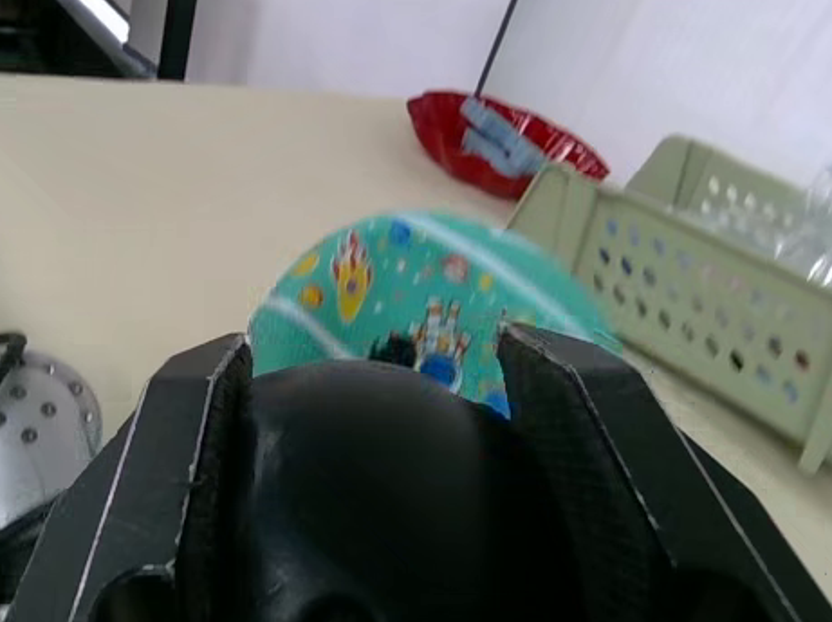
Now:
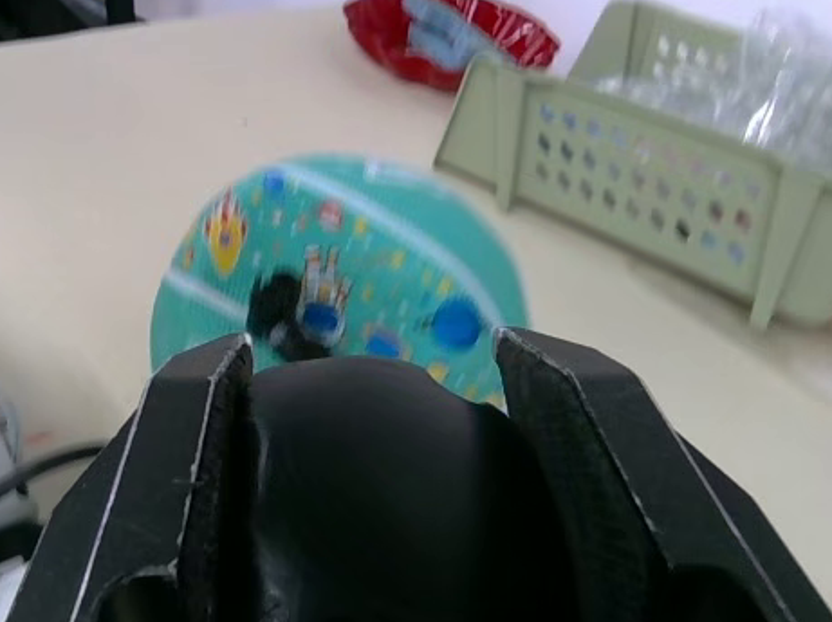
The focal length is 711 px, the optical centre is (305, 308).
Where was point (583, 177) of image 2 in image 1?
[640, 294]
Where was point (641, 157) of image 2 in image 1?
[702, 282]
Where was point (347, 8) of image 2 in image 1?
[410, 102]
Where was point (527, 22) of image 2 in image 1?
[579, 145]
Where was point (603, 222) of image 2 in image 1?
[655, 342]
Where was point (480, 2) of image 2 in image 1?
[534, 120]
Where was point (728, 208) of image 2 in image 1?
[787, 345]
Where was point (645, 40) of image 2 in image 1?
[696, 178]
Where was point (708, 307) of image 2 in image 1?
[755, 442]
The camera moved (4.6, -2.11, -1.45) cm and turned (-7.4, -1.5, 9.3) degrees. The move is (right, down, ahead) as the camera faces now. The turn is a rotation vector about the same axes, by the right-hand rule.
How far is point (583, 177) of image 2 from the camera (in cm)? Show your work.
Match in image 1: (640, 294)
Lens distortion: small
Corrected for the turn = (640, 294) rotated by (7.4, 1.5, -9.3) degrees = (654, 144)
Parallax in x = 654 − 583 = 71 px
Pixels from centre = 654 − 305 = 349 px
Depth = (focal length × move right − pixels from centre × move ahead) ÷ parallax = (711 × 4.6 − 349 × (-1.45)) ÷ 71 = (3270.6 − (-506.05)) ÷ 71 = 3776.65 ÷ 71 = 53.2 cm
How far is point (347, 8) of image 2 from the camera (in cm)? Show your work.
Match in image 1: (410, 102)
Lens distortion: small
Corrected for the turn = (410, 102) rotated by (7.4, 1.5, -9.3) degrees = (390, -20)
Parallax in x = 390 − 347 = 43 px
Pixels from centre = 390 − 305 = 85 px
Depth = (focal length × move right − pixels from centre × move ahead) ÷ parallax = (711 × 4.6 − 85 × (-1.45)) ÷ 43 = (3270.6 − (-123.25)) ÷ 43 = 3393.85 ÷ 43 = 78.9 cm
